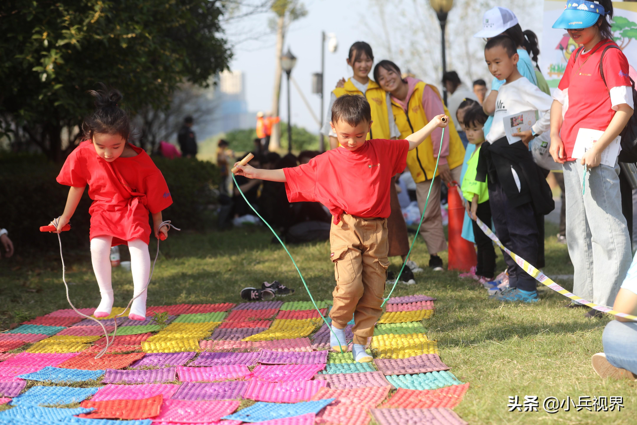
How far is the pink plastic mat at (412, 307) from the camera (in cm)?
871.1
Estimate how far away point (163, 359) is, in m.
6.805
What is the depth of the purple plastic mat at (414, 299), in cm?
910.2
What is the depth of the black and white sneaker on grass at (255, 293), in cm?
1016.4
